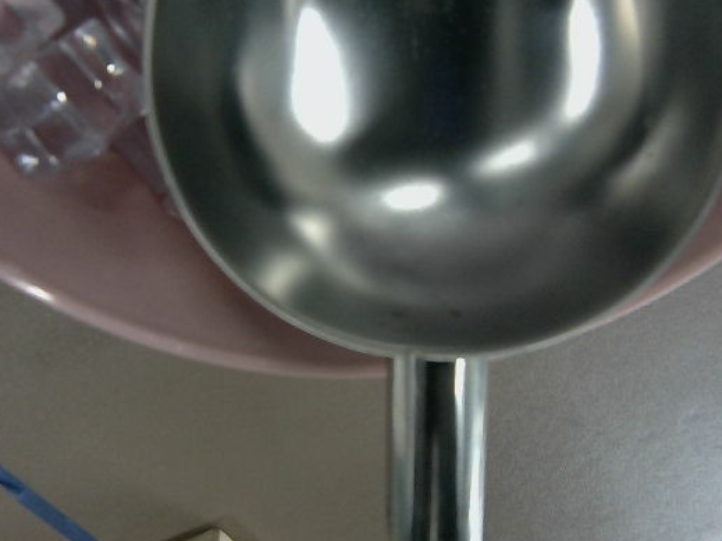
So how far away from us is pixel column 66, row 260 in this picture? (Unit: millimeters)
The camera is 121mm from pixel column 66, row 260.
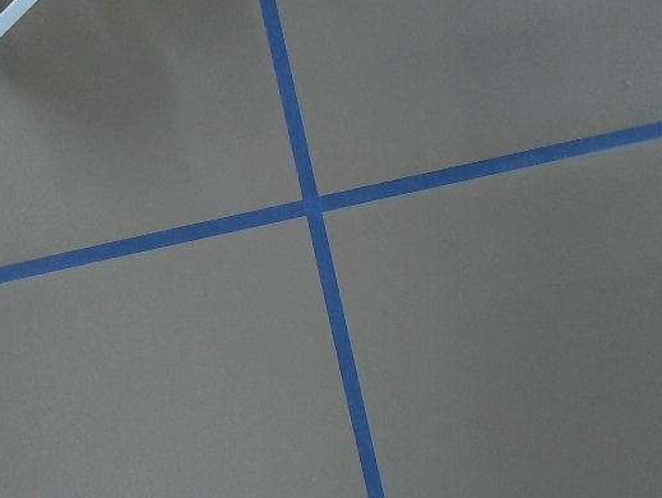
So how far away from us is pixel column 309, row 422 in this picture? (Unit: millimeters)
The camera is 356mm from pixel column 309, row 422.
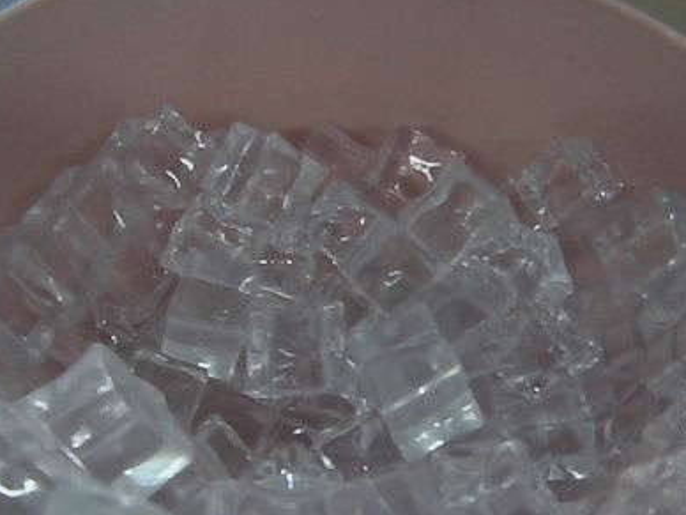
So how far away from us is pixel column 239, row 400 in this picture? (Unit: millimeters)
The camera is 200mm from pixel column 239, row 400.
